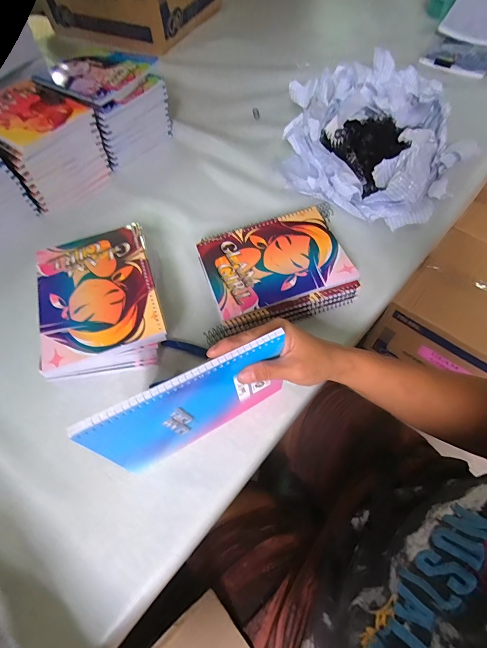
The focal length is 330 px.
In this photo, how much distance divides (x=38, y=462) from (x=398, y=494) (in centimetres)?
45.0

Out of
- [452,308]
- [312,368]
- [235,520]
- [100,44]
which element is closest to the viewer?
[312,368]

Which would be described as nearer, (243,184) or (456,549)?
(456,549)

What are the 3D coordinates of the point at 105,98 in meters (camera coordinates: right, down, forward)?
(-0.250, -0.408, 0.592)

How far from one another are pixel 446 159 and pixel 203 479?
559 mm

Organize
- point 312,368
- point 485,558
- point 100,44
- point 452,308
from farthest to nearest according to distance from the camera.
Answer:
point 100,44, point 452,308, point 312,368, point 485,558

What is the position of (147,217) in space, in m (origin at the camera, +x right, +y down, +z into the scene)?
(-0.178, -0.199, 0.610)

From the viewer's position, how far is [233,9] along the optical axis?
1198 mm

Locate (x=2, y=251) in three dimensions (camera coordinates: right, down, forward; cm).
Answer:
(-43.7, -13.1, 59.3)

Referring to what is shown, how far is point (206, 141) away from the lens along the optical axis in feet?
2.265

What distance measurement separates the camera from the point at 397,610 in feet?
0.753

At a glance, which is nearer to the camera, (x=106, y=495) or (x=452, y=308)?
(x=106, y=495)

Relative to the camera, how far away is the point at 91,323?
40.2 centimetres

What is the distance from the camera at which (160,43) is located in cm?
89.0

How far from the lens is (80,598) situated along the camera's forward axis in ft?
1.047

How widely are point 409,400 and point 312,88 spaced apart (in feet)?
1.874

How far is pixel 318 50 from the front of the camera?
1.006 m

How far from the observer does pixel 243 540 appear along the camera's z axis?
0.453 metres

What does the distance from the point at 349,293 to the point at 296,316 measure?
77 millimetres

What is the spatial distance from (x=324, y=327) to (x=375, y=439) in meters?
0.183

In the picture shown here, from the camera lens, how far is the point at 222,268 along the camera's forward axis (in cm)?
46.9

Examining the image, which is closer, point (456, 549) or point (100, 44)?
point (456, 549)

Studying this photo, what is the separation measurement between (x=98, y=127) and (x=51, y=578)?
26.69 inches
